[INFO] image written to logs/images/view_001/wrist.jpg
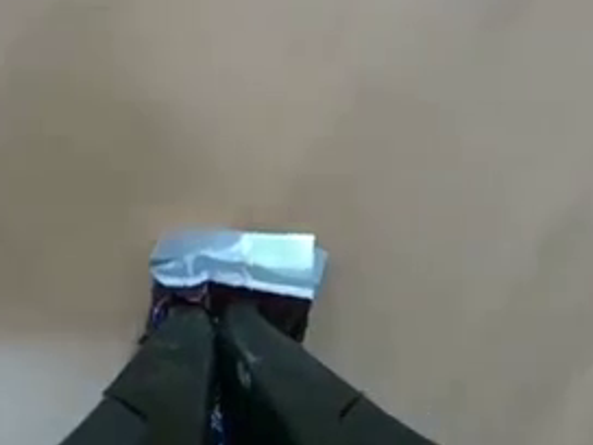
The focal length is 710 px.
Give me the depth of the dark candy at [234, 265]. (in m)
Roughly 0.113 m
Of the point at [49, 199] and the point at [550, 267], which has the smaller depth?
The point at [49, 199]
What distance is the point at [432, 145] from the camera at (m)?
Roughly 0.124 m
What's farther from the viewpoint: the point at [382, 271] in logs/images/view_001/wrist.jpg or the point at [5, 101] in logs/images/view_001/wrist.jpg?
The point at [382, 271] in logs/images/view_001/wrist.jpg
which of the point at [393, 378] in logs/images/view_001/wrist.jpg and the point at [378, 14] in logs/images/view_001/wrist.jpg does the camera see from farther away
The point at [393, 378] in logs/images/view_001/wrist.jpg
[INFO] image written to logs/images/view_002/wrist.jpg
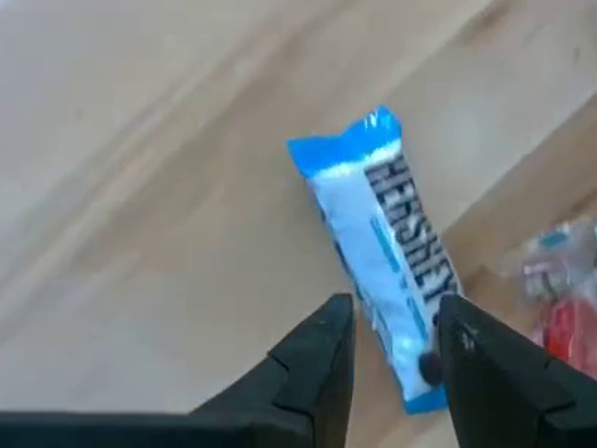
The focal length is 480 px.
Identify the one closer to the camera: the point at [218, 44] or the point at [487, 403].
The point at [487, 403]
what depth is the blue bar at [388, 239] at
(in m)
Roughly 0.133 m
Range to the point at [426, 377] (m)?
Roughly 0.137 m
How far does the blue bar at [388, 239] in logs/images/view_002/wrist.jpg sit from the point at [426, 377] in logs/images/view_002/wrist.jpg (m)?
Roughly 0.042 m
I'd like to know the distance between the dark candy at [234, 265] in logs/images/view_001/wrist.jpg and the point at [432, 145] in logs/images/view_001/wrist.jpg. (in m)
Roughly 0.039 m
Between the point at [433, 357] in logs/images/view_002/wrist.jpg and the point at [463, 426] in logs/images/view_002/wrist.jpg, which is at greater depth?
The point at [433, 357] in logs/images/view_002/wrist.jpg
